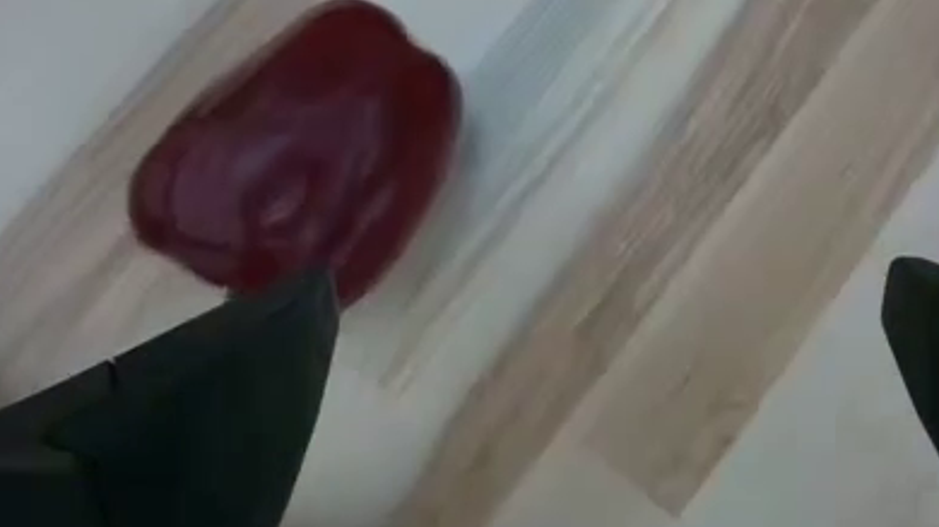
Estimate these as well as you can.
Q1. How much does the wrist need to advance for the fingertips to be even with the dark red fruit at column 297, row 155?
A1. 7.5 centimetres or so.

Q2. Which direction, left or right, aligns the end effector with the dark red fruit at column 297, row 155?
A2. From what I can see, left.

